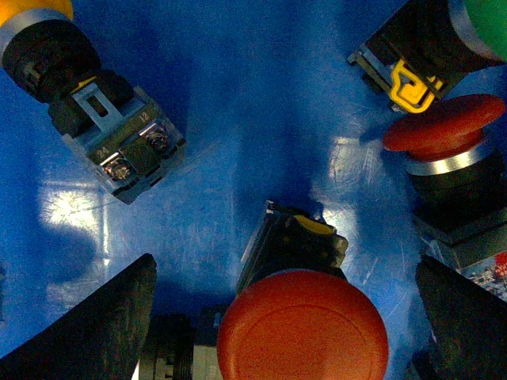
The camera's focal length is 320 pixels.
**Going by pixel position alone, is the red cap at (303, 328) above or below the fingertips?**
below

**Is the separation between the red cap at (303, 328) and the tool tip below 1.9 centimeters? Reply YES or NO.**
NO

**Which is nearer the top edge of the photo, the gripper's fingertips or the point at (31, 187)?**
the point at (31, 187)

